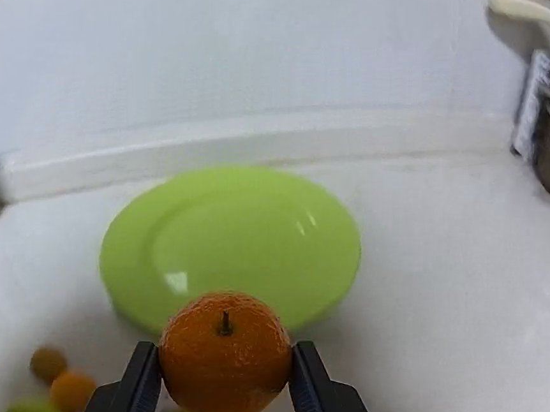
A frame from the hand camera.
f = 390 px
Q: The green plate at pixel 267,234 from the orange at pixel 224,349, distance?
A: 26.0cm
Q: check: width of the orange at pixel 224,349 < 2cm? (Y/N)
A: N
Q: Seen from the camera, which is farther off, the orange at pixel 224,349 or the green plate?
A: the green plate
